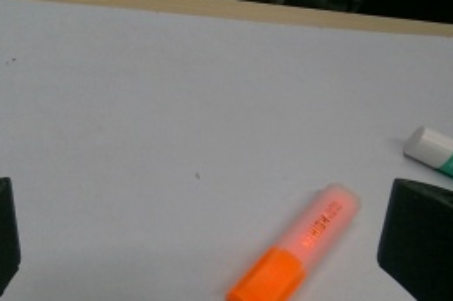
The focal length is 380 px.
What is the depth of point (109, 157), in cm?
24.0
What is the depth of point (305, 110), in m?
0.320
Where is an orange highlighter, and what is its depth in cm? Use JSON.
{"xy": [260, 293], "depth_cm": 18.7}
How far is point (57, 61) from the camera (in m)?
0.295
